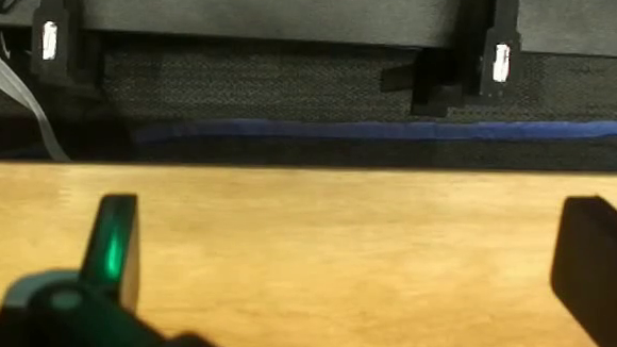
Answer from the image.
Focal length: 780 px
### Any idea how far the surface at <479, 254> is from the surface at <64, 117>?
0.851 m

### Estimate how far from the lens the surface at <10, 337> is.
0.109 m

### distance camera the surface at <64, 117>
1.134 m

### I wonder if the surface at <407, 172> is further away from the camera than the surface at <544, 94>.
No

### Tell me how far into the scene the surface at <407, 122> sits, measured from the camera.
1.190 m

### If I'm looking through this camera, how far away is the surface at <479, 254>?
0.425 m

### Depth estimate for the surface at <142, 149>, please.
1.150 m

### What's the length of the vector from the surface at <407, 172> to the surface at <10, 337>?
0.323 m

